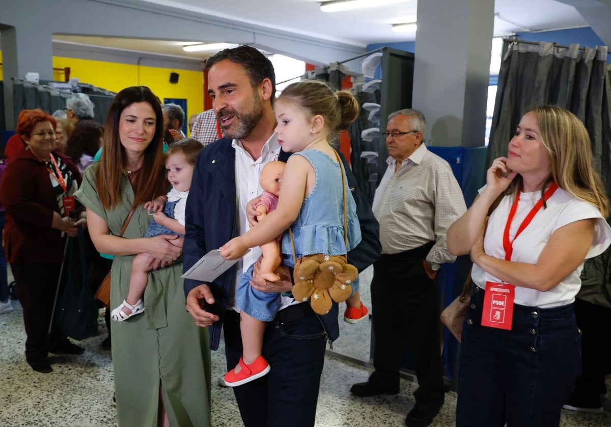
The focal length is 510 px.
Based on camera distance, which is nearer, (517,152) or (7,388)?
(517,152)

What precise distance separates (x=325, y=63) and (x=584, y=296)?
1005 cm

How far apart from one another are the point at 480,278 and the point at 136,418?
163 centimetres

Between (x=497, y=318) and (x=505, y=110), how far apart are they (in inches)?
64.4

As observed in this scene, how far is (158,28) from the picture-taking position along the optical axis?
8.69 metres

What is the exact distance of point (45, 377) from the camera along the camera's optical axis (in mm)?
3459

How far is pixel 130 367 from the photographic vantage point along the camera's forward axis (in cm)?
228

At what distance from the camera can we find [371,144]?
3.81m

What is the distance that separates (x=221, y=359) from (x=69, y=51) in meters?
12.1

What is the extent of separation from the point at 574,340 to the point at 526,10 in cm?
830

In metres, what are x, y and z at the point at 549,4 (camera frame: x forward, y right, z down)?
(8.02, 3.83, -3.29)

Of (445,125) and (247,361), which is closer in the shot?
(247,361)

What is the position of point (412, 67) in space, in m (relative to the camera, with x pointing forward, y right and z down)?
(3.49, 0.73, -1.00)

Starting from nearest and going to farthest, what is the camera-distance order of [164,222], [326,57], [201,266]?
[201,266]
[164,222]
[326,57]

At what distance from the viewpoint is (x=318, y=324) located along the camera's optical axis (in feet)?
5.24

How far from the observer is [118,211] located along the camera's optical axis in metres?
2.25

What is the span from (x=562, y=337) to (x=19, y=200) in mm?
3270

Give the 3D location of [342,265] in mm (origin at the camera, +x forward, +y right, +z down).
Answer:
(1459, 105, 148)

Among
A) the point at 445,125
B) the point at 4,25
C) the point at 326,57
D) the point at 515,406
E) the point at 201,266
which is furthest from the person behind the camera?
the point at 326,57

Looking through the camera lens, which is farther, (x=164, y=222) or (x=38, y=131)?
(x=38, y=131)

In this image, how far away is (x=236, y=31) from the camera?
398 inches

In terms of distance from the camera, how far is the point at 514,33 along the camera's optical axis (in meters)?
10.5

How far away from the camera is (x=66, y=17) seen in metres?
7.61
